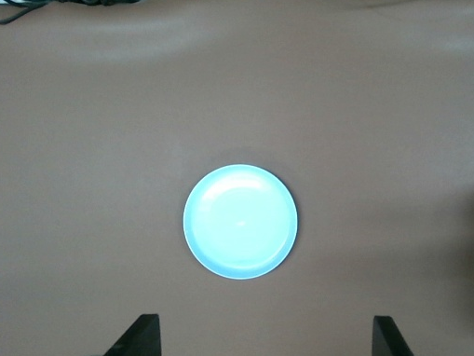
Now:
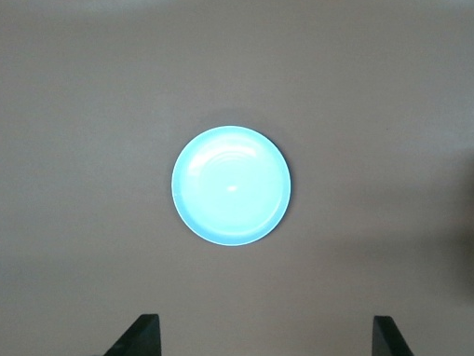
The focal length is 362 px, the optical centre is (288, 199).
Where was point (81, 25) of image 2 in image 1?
[101, 72]
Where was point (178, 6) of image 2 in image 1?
[191, 54]
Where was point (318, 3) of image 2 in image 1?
[322, 50]
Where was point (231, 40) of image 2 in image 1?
[241, 84]
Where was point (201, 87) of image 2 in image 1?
[212, 127]
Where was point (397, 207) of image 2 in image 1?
[400, 240]
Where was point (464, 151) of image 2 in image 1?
[463, 186]
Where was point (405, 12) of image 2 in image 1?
[403, 58]
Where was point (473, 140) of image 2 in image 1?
[471, 176]
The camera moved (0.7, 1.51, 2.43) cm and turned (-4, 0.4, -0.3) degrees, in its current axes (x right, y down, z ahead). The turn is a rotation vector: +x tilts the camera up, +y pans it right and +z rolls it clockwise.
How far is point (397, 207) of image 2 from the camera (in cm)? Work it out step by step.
Same point in image 1: (400, 240)
Lens distortion: small
Without the rotation = (400, 240) rotated by (4, -0.4, 0.3) degrees = (396, 215)
Shift in y = 215 - 207 = 8 px, too small to triangulate
Depth ≈ 57.2 cm
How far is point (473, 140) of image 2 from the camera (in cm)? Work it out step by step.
Same point in image 1: (471, 176)
Lens distortion: small
Without the rotation = (471, 176) rotated by (4, -0.4, 0.3) degrees = (469, 152)
Shift in y = 152 - 140 = 12 px
Pixels from centre = 152 - 199 = -47 px
Depth = (focal length × move down - pixels from centre × move ahead) / shift = (362 × 1.51 - (-47) × 2.43) / 12 = (546.62 - (-114.21)) / 12 = 660.83 / 12 = 55.1 cm
